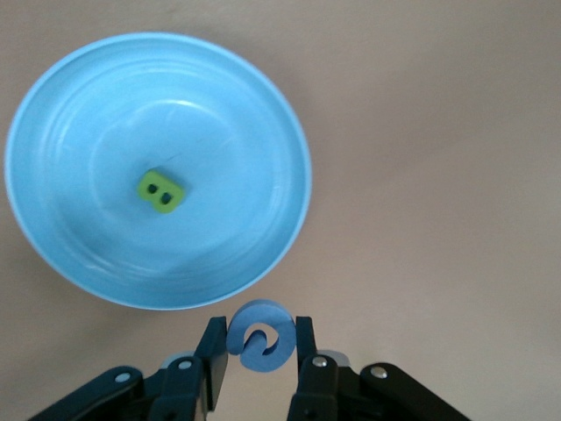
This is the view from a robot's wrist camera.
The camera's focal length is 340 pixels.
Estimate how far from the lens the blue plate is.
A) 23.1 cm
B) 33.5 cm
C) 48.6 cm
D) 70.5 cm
A
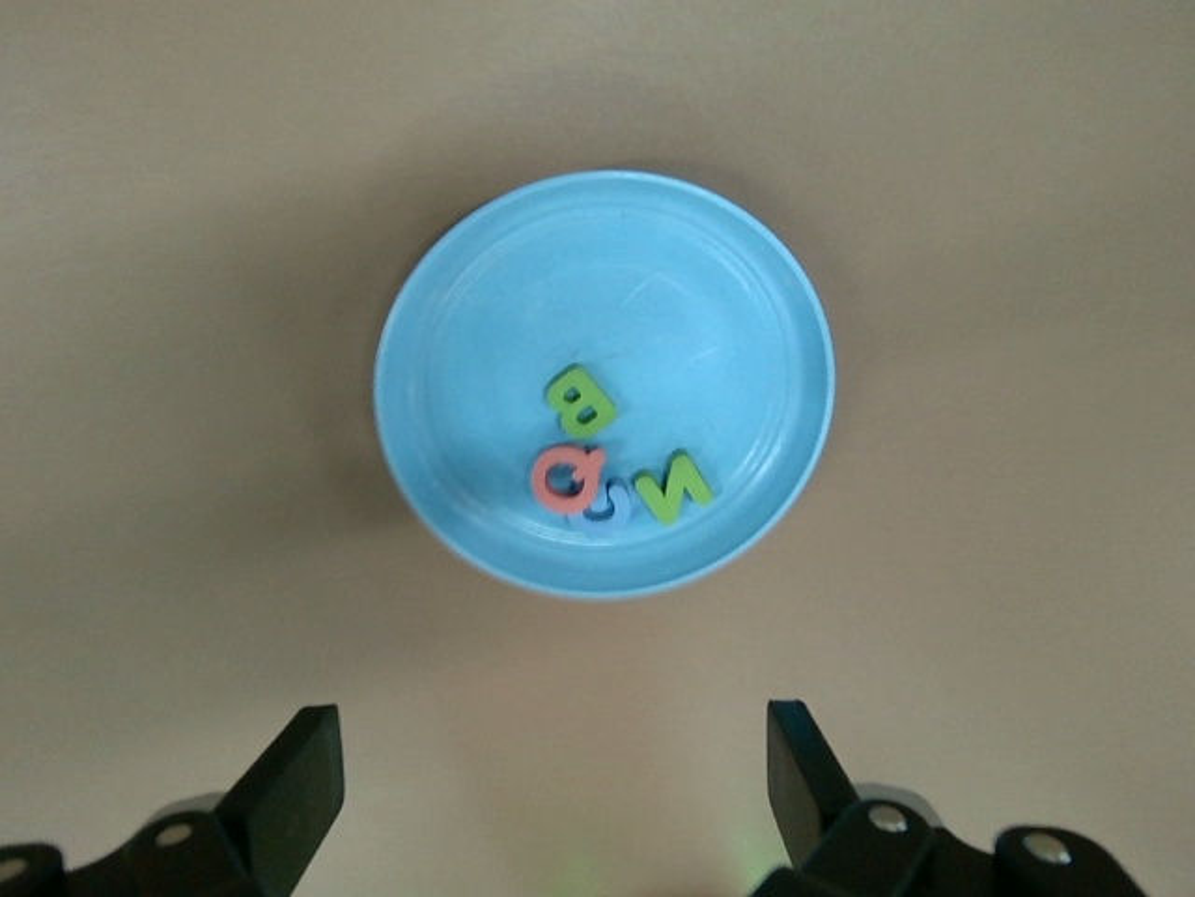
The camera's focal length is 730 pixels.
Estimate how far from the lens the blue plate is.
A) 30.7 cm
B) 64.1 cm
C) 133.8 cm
A
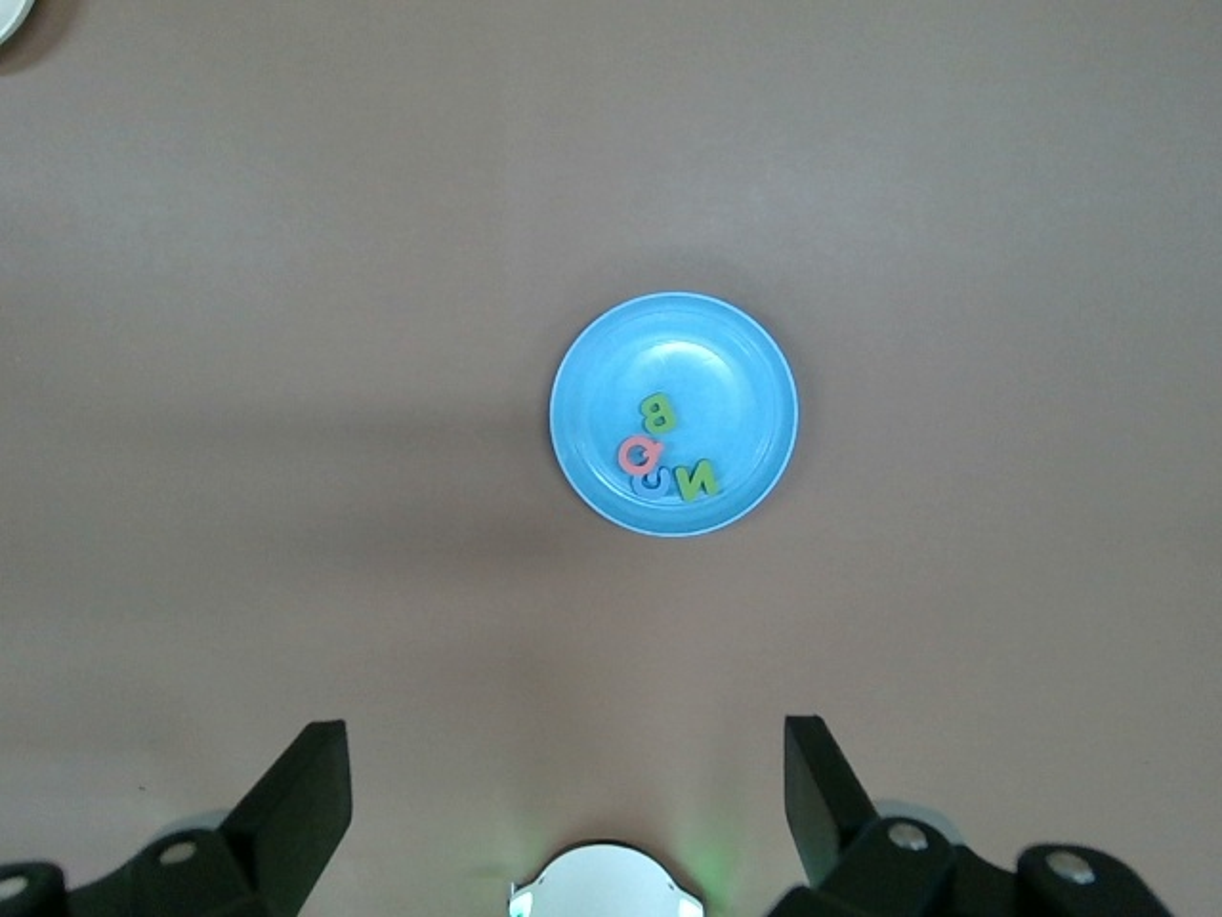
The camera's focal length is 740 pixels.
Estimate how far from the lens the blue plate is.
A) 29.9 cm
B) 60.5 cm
B
